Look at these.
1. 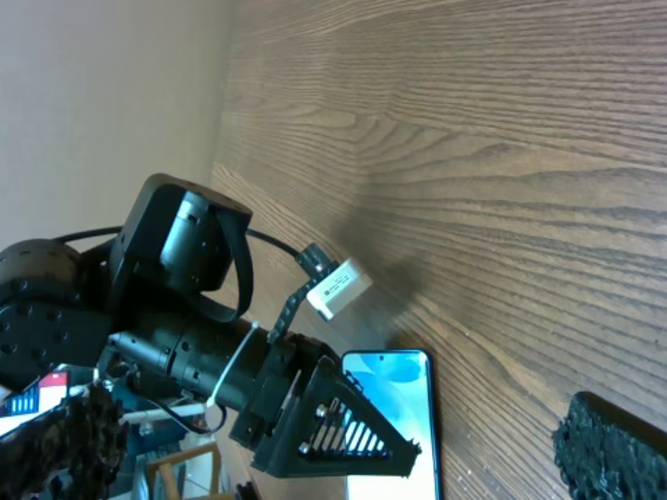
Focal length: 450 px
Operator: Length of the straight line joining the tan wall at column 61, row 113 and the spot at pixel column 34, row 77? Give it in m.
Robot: 0.060 m.
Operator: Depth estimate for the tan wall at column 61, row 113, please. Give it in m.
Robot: 0.723 m.
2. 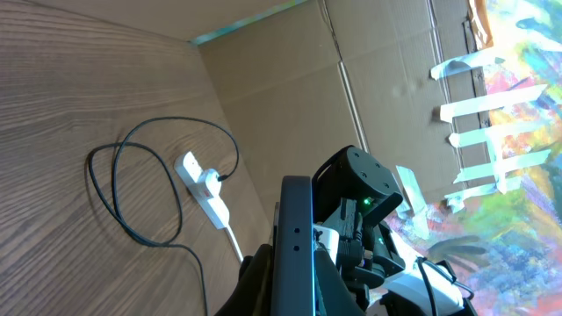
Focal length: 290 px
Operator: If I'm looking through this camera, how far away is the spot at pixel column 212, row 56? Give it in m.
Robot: 0.959 m.
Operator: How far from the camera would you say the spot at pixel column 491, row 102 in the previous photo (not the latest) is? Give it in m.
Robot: 0.279 m.
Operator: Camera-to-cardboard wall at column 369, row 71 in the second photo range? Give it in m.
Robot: 0.935 m.
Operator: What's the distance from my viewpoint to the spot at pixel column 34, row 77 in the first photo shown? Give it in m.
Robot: 0.696 m.
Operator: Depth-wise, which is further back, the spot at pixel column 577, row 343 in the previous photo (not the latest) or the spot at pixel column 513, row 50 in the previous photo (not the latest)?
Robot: The spot at pixel column 513, row 50 in the previous photo (not the latest).
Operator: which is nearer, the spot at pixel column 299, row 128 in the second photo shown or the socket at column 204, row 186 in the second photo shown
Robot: The socket at column 204, row 186 in the second photo shown.
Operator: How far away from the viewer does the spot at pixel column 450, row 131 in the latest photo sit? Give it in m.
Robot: 0.973 m.
